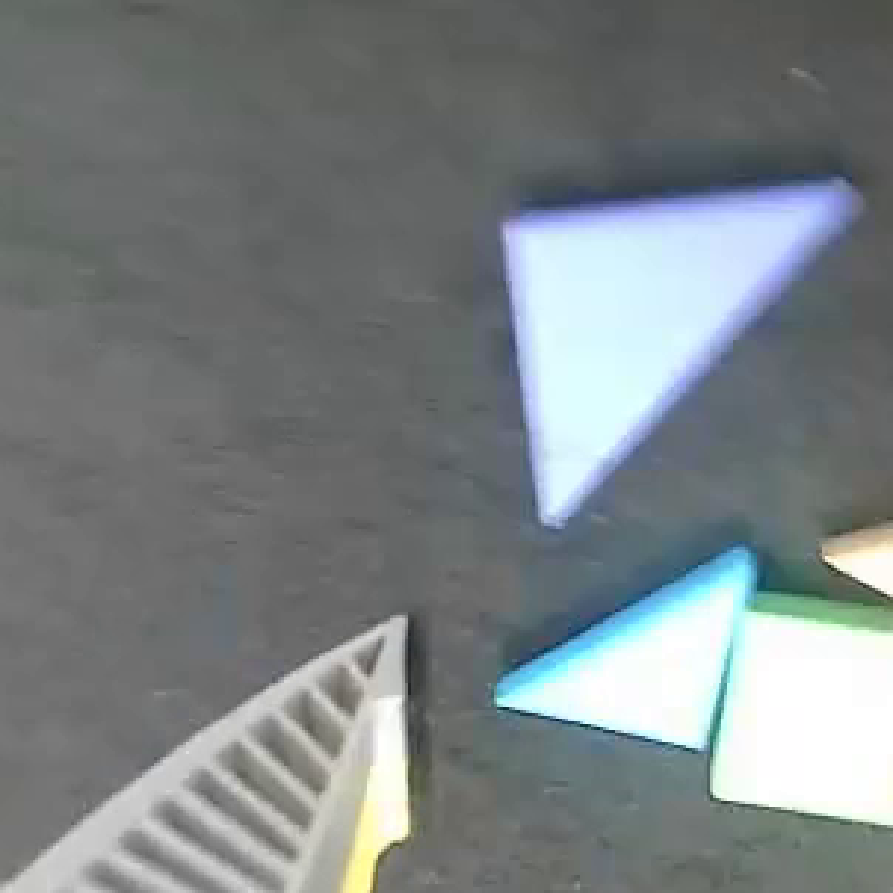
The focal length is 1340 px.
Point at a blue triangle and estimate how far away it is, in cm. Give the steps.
Pixel: (637, 657)
Edge pixels: (618, 615), (689, 745)
Span in pixels = sqrt((689 - 618)**2 + (745 - 615)**2) = 148 px
True span ~ 2.4 cm
Distance = focal length * true span / span in pixels = 1340 * 2.4 / 148 = 21.7 cm
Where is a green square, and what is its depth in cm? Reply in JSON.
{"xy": [844, 714], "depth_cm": 20.6}
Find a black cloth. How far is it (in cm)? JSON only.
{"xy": [22, 116], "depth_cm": 20.2}
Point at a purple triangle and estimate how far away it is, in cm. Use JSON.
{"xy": [640, 306], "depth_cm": 19.8}
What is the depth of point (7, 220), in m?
0.21
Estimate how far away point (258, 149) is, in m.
0.20
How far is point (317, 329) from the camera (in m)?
0.21
